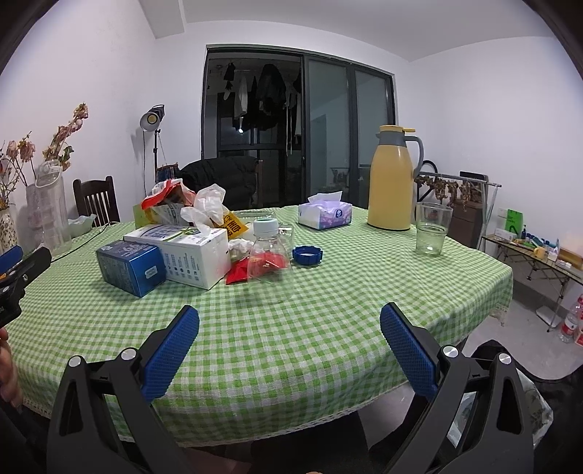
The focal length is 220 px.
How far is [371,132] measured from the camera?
7.777ft

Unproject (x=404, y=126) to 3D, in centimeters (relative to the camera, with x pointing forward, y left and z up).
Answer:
(237.5, -150.1, 151.2)

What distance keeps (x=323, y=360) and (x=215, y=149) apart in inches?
149.03

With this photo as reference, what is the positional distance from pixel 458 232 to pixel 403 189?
188.9cm

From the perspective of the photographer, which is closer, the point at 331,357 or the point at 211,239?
the point at 331,357

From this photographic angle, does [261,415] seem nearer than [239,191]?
Yes

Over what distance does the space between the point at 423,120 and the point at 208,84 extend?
314.0cm

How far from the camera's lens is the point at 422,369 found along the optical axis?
0.211 feet

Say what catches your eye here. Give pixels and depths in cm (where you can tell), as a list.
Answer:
- dark blue carton [130, 265]: 25.0 cm
- yellow thermos jug [391, 183]: 56.6 cm
- tissue box [324, 215]: 58.0 cm
- white carton [186, 252]: 28.6 cm
- drinking glass [431, 227]
- clear plastic bottle [267, 252]

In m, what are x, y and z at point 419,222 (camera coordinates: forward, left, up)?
(0.416, -0.274, 0.041)

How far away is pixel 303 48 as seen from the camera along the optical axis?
1.76 m

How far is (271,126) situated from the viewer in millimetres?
3339

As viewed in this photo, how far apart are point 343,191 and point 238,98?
6.792 feet

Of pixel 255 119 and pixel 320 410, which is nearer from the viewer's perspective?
pixel 320 410

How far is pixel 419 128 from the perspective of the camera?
94.93 inches

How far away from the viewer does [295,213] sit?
2.627 ft

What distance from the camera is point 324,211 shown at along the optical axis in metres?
0.58

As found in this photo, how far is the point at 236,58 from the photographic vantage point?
2.05m
